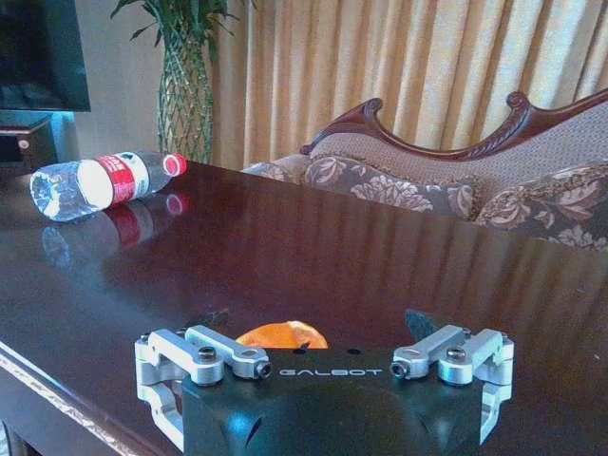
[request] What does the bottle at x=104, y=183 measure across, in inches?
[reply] 2.4 in
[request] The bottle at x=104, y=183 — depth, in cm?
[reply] 43.8 cm
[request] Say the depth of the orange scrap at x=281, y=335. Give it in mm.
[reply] 232 mm
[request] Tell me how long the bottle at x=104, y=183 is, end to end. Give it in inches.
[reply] 8.0 in
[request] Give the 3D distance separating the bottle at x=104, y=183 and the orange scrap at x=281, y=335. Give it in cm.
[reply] 32.5 cm
